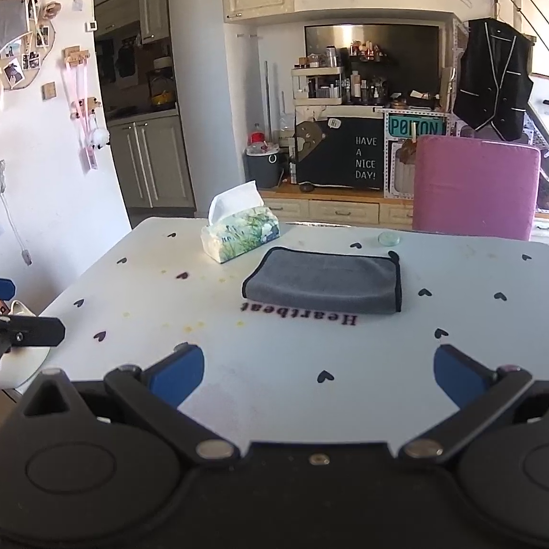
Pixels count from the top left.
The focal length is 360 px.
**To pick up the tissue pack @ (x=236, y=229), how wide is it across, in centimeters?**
To fit around the tissue pack @ (x=236, y=229), the fingers should spread 17.9 cm.

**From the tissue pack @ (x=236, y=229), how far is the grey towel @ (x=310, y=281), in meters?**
Measured point to point, the tissue pack @ (x=236, y=229) and the grey towel @ (x=310, y=281) are 0.226 m apart.

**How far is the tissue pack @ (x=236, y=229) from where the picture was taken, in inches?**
Relative to the camera, the tissue pack @ (x=236, y=229) sits at a depth of 31.8 in.

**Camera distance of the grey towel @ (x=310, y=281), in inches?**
The distance from the camera to the grey towel @ (x=310, y=281) is 28.4 in.

